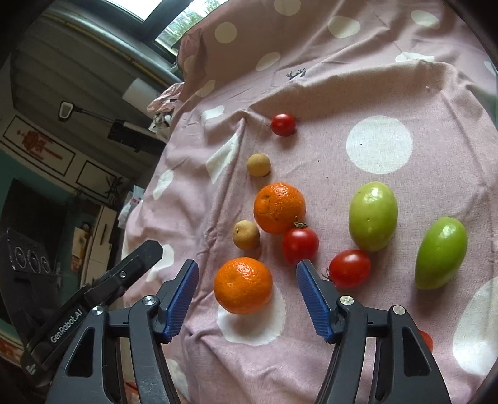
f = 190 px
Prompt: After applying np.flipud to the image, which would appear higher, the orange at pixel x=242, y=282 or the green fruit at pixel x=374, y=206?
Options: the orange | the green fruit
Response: the orange

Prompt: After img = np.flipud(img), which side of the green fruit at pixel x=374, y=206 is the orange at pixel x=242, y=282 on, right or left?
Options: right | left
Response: left

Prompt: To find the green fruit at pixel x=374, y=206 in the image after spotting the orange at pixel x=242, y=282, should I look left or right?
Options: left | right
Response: right

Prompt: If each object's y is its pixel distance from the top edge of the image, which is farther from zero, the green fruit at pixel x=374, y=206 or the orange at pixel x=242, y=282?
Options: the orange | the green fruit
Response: the orange

